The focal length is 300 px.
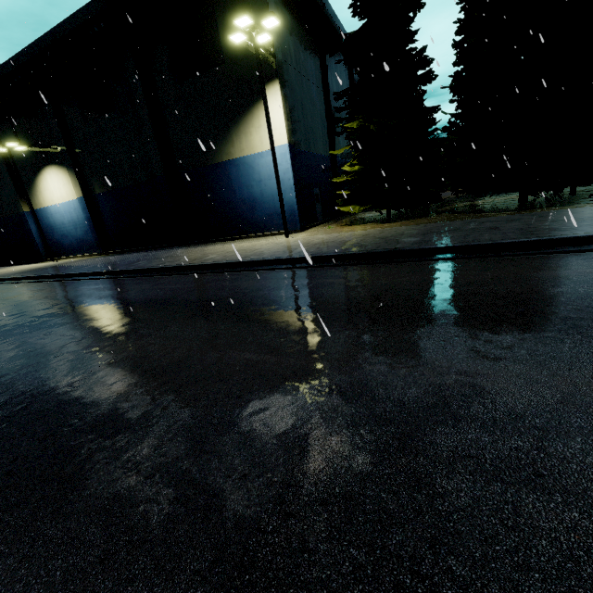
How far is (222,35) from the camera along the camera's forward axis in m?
17.3

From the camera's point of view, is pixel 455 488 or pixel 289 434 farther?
pixel 289 434

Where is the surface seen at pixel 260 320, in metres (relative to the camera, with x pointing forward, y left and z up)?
(5.55, 0.67, -0.44)

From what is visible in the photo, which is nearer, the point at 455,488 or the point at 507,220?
the point at 455,488

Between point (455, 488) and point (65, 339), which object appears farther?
point (65, 339)

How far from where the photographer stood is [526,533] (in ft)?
5.54

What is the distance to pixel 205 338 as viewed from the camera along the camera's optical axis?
16.8ft

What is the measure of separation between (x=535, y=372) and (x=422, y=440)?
5.08ft

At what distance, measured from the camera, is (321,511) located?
198 centimetres

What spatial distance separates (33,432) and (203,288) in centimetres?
568

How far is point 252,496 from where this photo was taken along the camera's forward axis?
85.4 inches

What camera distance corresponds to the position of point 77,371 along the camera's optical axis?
4.66 metres

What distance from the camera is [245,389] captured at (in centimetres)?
347

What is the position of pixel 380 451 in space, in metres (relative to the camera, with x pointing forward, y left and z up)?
(2.36, -0.67, -1.24)

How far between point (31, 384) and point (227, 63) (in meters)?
20.3

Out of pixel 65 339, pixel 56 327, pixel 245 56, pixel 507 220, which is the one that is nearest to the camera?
pixel 65 339

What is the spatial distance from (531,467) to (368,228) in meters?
14.4

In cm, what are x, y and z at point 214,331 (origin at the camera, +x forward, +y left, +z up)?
(538, 149, -63)

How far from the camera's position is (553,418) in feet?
7.91

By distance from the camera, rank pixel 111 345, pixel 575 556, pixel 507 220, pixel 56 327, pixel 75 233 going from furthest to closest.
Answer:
pixel 75 233 → pixel 507 220 → pixel 56 327 → pixel 111 345 → pixel 575 556

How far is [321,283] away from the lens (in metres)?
7.25

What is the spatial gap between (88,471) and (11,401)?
2481 millimetres

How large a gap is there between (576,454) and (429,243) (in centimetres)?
730
